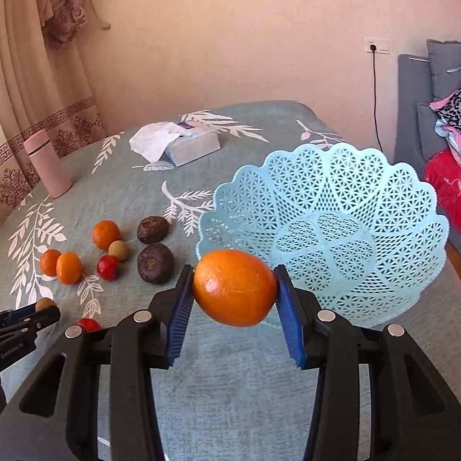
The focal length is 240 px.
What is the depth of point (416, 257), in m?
0.148
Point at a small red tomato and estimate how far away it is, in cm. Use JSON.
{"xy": [109, 272], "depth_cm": 23.0}
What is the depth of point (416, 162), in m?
1.078
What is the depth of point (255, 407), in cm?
12.0
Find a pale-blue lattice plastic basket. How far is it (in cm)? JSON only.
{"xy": [358, 233], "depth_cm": 21.4}
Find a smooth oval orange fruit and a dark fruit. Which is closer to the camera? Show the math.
Smooth oval orange fruit: at (235, 287), depth ≈ 9.8 cm
Dark fruit: at (156, 261), depth ≈ 22.2 cm
Comparison: 9.8 < 22.2
Closer: smooth oval orange fruit
